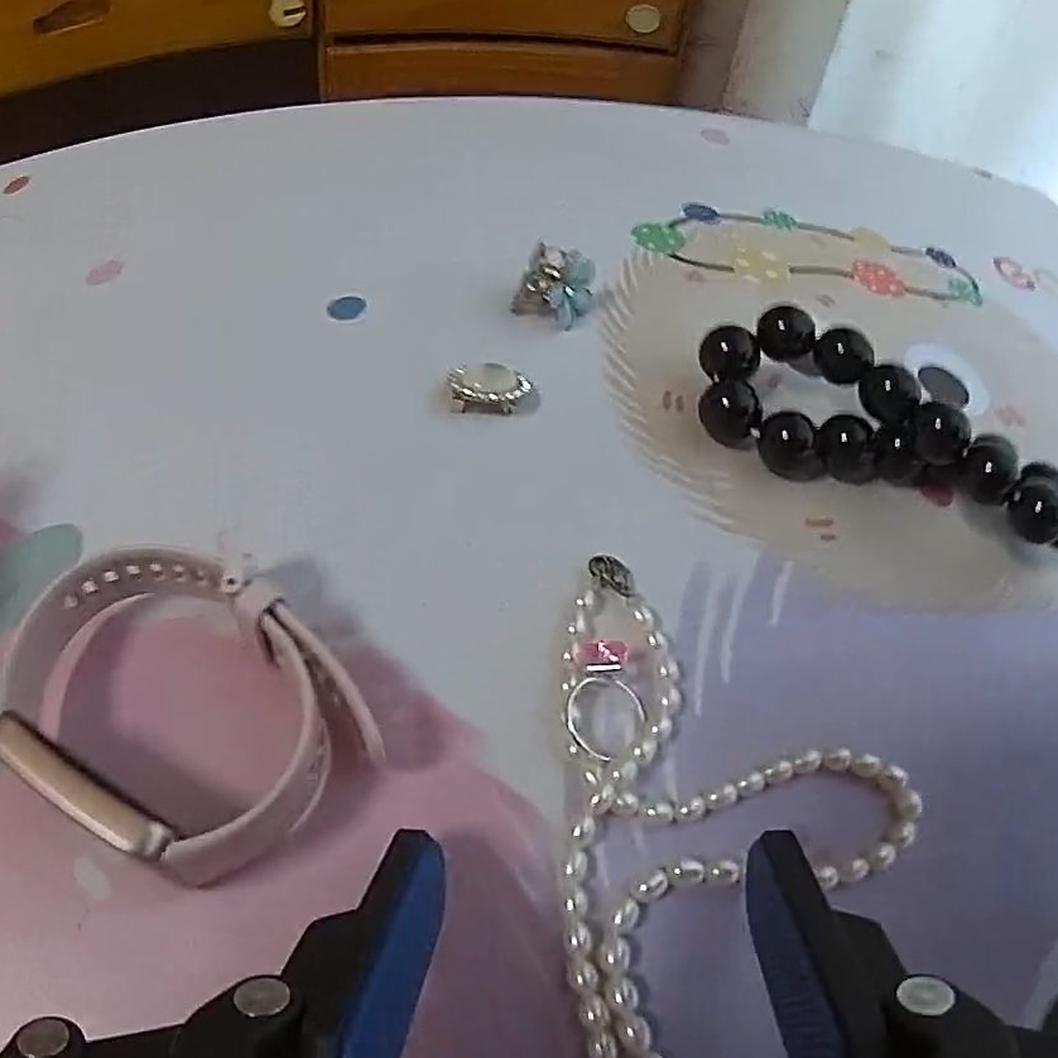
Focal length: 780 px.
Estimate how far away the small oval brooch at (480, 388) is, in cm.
18.9
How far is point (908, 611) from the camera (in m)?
0.172
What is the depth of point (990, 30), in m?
0.290
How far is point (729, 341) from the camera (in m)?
0.180
